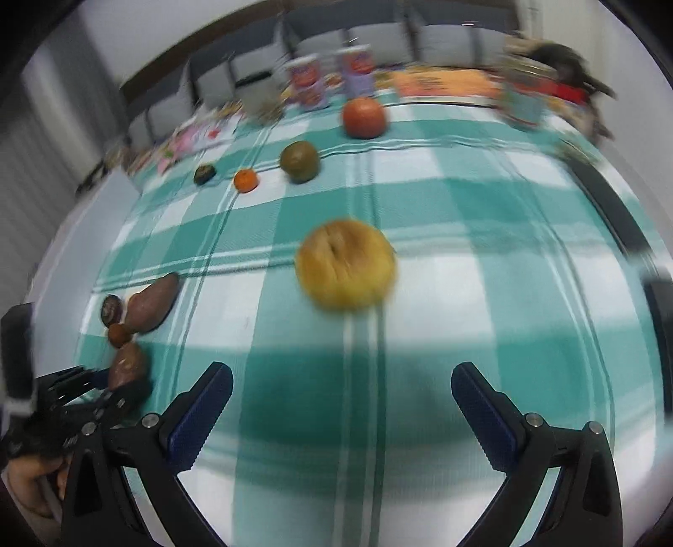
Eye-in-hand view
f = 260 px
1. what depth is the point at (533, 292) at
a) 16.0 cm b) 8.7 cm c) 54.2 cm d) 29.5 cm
a
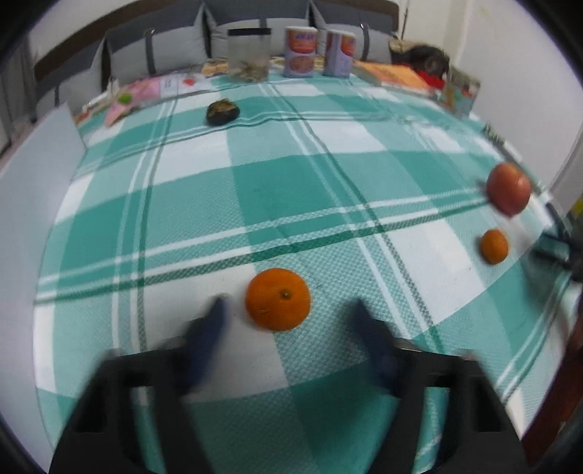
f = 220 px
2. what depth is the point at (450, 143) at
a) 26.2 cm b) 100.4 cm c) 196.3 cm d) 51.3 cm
a
